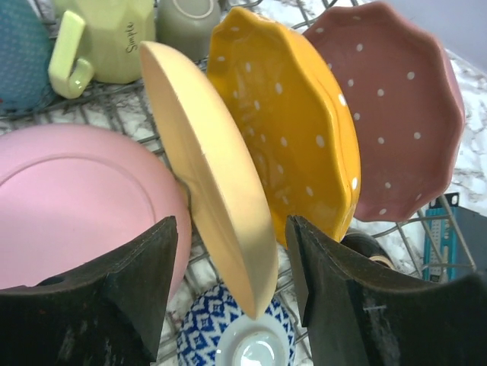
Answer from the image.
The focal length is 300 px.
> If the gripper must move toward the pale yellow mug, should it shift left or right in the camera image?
Left
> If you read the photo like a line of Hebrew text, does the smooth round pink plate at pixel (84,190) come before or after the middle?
After
